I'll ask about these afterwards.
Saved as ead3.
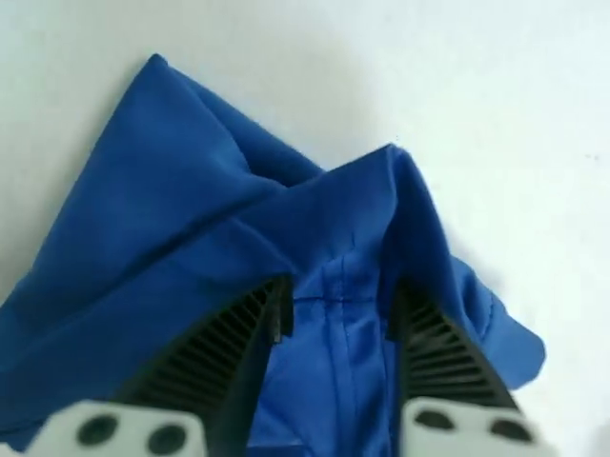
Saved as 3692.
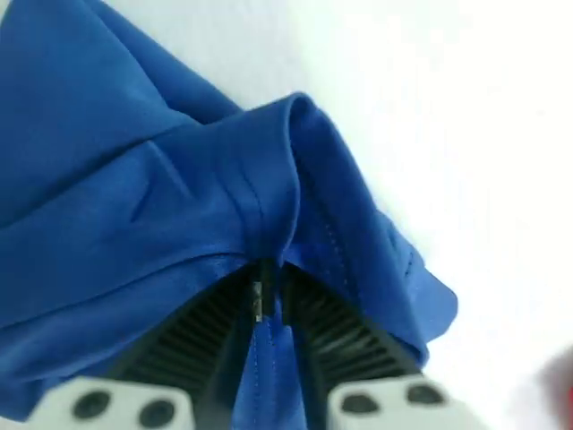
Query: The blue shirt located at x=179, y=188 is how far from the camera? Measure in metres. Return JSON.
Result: {"estimate_m": 0.128}
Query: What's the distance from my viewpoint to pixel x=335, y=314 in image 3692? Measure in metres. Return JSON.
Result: {"estimate_m": 0.104}
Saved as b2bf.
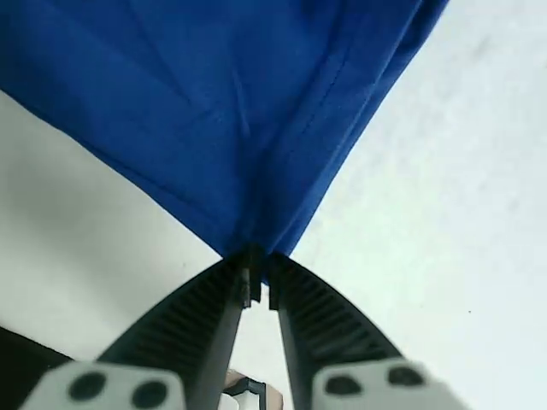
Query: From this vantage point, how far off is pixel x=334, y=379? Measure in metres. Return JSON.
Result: {"estimate_m": 0.075}
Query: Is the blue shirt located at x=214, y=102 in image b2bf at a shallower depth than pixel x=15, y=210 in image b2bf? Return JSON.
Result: {"estimate": true}
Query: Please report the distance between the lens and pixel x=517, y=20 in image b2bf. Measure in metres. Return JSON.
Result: {"estimate_m": 0.149}
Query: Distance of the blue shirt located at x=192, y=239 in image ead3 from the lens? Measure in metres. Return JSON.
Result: {"estimate_m": 0.140}
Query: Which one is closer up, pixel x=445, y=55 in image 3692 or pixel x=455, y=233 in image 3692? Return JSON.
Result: {"estimate": "pixel x=445, y=55 in image 3692"}
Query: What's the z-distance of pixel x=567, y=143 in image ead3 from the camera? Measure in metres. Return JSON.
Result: {"estimate_m": 0.153}
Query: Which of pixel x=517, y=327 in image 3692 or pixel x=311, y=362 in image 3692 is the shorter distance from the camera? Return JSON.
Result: {"estimate": "pixel x=311, y=362 in image 3692"}
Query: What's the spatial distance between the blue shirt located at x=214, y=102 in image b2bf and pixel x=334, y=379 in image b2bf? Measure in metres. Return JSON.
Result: {"estimate_m": 0.128}
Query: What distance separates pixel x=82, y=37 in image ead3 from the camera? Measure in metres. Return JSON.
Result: {"estimate_m": 0.146}
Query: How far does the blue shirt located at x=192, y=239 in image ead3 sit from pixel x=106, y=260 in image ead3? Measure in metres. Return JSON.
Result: {"estimate_m": 0.028}
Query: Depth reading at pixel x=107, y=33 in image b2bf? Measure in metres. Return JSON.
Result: {"estimate_m": 0.157}
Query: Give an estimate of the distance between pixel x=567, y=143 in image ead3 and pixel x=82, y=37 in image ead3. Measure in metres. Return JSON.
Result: {"estimate_m": 0.172}
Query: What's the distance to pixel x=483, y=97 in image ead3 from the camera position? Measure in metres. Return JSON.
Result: {"estimate_m": 0.149}
